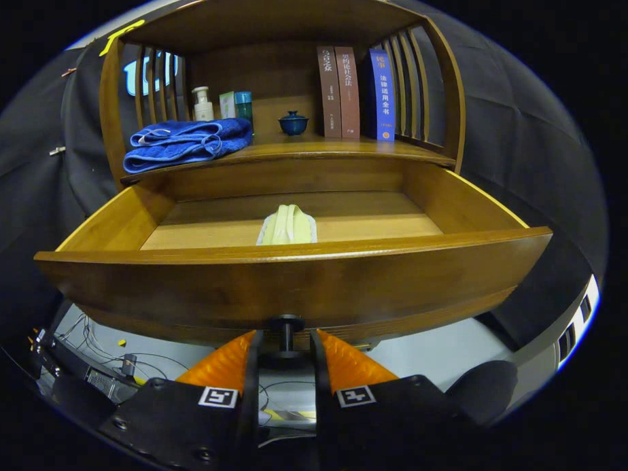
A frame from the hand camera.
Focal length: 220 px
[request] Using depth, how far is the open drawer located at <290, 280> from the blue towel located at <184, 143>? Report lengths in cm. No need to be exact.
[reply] around 27 cm
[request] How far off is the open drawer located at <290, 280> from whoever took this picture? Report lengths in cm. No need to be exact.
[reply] around 11 cm
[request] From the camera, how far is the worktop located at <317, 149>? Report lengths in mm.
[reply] around 286 mm
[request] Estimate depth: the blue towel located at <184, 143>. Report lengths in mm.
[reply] around 242 mm
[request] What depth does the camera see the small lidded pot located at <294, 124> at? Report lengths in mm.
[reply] around 433 mm
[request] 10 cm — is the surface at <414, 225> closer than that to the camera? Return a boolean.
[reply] false
